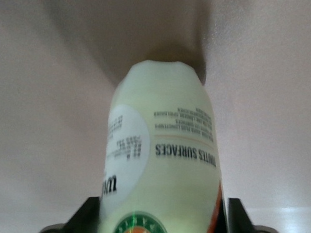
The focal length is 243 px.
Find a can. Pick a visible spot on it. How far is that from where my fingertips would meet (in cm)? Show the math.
Where the fingertips would meet: at (164, 214), depth ≈ 16.4 cm
Can: at (162, 157), depth ≈ 12.2 cm
Ahead = object depth - fingertip depth = 12.2 - 16.4 = -4.2 cm
Right of the fingertips ≈ 0.2 cm
Down from the fingertips ≈ -4.5 cm
Distance = √(ahead² + right² + down²) = √((-4.2)² + 0.2² + (-4.5)²) = 6.2 cm
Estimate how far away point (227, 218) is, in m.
0.15
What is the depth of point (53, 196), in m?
0.40
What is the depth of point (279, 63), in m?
0.18
